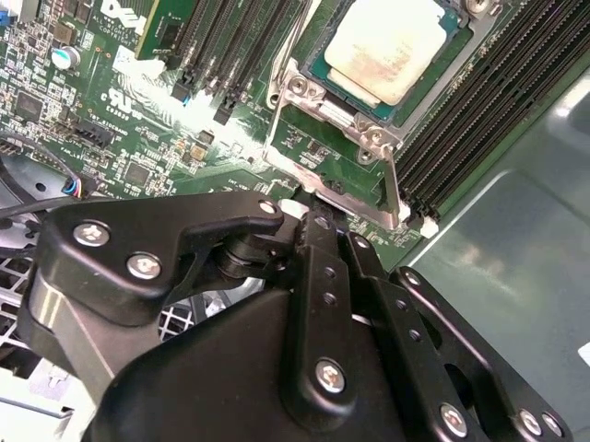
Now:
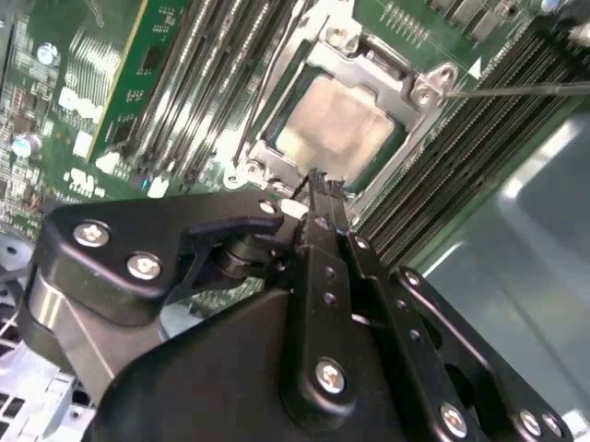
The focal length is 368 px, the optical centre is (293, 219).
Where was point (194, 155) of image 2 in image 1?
[238, 71]
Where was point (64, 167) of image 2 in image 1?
[102, 85]
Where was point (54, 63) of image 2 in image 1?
out of view
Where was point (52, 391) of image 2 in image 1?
hidden
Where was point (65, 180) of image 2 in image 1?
[103, 99]
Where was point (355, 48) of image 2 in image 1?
out of view
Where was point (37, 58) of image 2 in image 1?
out of view
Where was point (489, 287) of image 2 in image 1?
[542, 205]
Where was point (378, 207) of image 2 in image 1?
[422, 132]
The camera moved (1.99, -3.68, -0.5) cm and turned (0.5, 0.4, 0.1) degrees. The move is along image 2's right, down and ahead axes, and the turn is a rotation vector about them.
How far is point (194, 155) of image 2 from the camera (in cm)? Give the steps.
Match in image 1: (238, 71)
Lens distortion: small
Corrected for the turn = (238, 71) rotated by (-0.5, -0.4, -0.1) degrees = (235, 75)
Parallax in y = 75 − 155 = -80 px
Pixels from centre = 75 − 219 = -144 px
Depth = (focal length × move down − pixels from centre × move ahead) / parallax = (368 × (-3.68) − (-144) × (-0.5)) / (-80) = (-1354.24 − 72) / (-80) = -1426.24 / (-80) = 17.8 cm
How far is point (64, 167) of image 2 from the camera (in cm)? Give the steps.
Match in image 1: (102, 85)
Lens distortion: small
Corrected for the turn = (102, 85) rotated by (-0.5, -0.4, -0.1) degrees = (99, 88)
Parallax in y = 88 − 167 = -79 px
Pixels from centre = 88 − 219 = -131 px
Depth = (focal length × move down − pixels from centre × move ahead) / parallax = (368 × (-3.68) − (-131) × (-0.5)) / (-79) = (-1354.24 − 65.5) / (-79) = -1419.74 / (-79) = 18.0 cm
